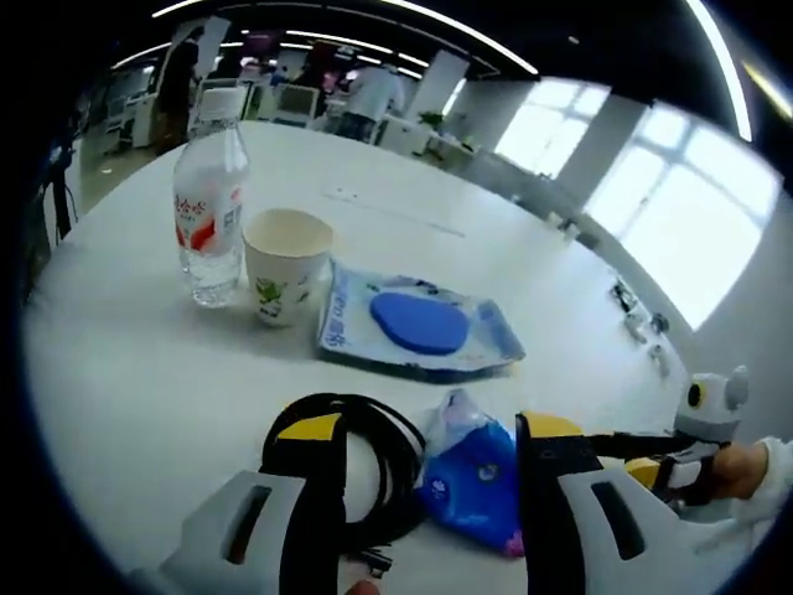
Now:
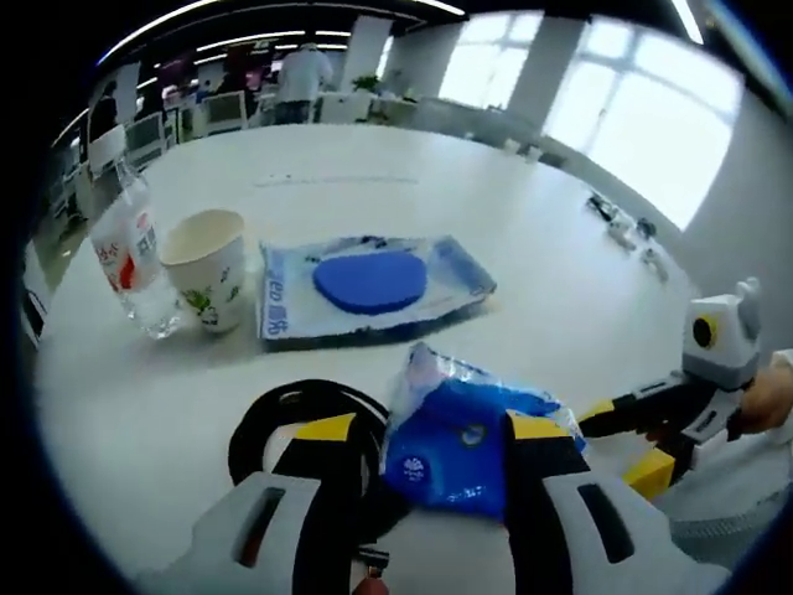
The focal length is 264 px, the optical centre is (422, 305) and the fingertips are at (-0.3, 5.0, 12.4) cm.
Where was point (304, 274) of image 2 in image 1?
[364, 299]
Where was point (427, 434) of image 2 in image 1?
[452, 464]
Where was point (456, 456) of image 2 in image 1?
[472, 486]
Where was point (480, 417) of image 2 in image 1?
[497, 458]
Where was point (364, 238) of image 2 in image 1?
[419, 282]
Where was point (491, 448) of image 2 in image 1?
[500, 485]
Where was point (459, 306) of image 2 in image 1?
[489, 365]
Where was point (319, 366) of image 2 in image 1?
[366, 385]
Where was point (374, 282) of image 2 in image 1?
[423, 324]
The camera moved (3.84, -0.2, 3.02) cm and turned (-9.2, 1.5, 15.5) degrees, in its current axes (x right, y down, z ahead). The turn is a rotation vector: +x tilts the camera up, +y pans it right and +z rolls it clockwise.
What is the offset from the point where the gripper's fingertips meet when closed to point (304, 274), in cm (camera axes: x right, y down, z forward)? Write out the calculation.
Same point in image 1: (364, 299)
Lens distortion: too large to triangulate
Estimated depth ~ 22.1 cm
Right of the camera ~ -10.7 cm
Down from the camera ~ -2.8 cm
Offset = (right, down, depth) - fingertips = (-10.7, -2.8, 22.1) - (-0.3, 5.0, 12.4) = (-10.4, -7.8, 9.7) cm
Between the fingers? no
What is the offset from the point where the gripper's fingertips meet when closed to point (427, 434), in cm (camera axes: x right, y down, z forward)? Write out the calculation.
Same point in image 1: (452, 464)
Lens distortion: too large to triangulate
Estimated depth ~ 12.6 cm
Right of the camera ~ 0.2 cm
Down from the camera ~ 6.7 cm
Offset = (right, down, depth) - fingertips = (0.2, 6.7, 12.6) - (-0.3, 5.0, 12.4) = (0.5, 1.7, 0.2) cm
Between the fingers? maybe
